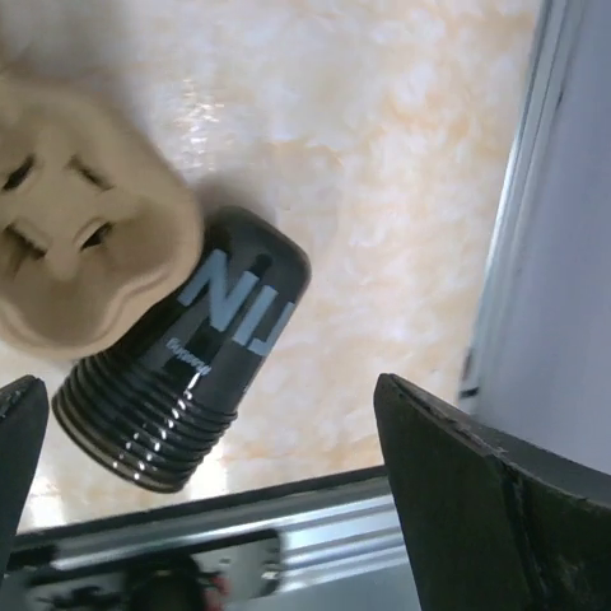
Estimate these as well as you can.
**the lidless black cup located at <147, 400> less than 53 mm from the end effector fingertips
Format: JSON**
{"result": false}

